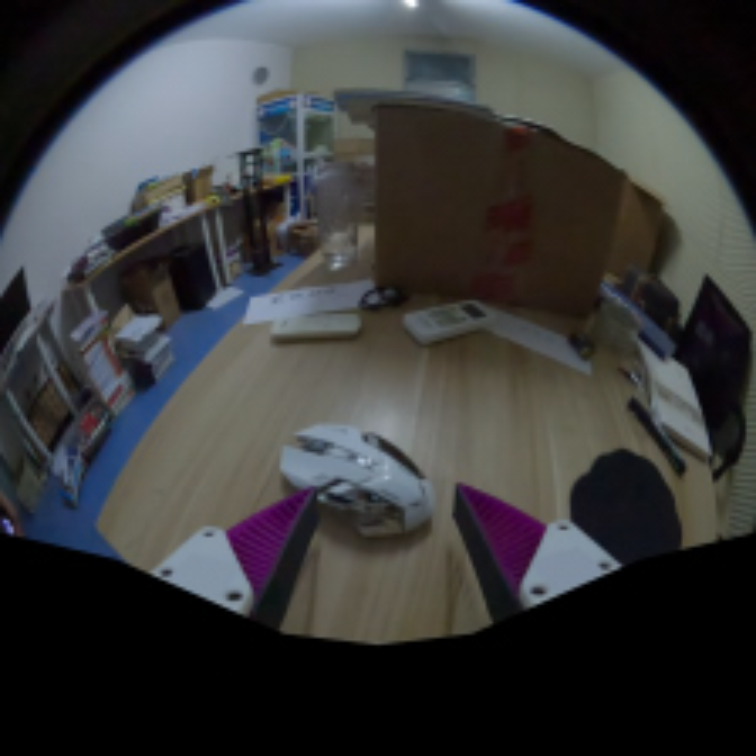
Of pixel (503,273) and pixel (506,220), pixel (503,273) is lower.
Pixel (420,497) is 1 inch above the table.
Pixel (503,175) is 9 inches above the table.
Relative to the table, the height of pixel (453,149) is 10 inches.
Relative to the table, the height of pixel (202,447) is 0 inches.
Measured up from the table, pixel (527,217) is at 6 inches.
